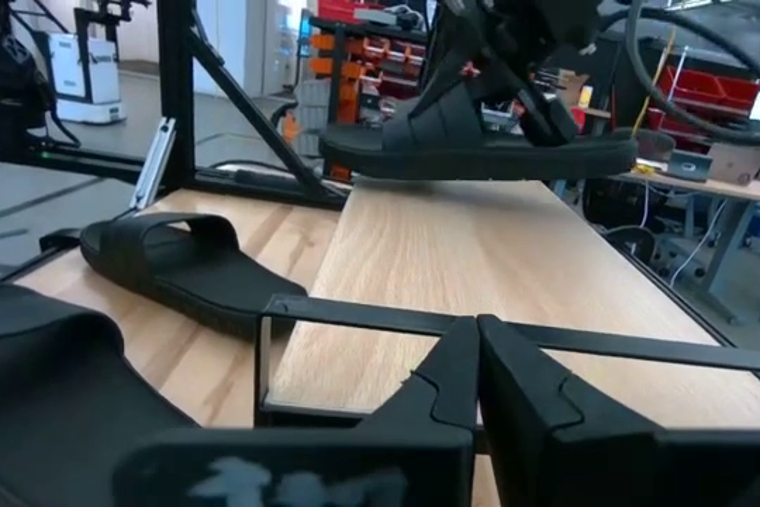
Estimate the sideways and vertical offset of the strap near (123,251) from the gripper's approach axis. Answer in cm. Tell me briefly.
Shift 29.8 centimeters to the left and 8.9 centimeters down.
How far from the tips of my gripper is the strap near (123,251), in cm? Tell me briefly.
Close to 42.9 centimeters.
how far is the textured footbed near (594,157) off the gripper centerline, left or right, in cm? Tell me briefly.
From here, 11.9 centimeters to the right.
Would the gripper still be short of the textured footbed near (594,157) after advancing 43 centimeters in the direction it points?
No
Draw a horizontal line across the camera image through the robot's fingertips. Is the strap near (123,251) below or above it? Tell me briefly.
In the camera image, the strap near (123,251) is above the robot's fingertips.
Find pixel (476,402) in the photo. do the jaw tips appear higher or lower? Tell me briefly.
In the photo, the jaw tips appear higher than pixel (476,402).
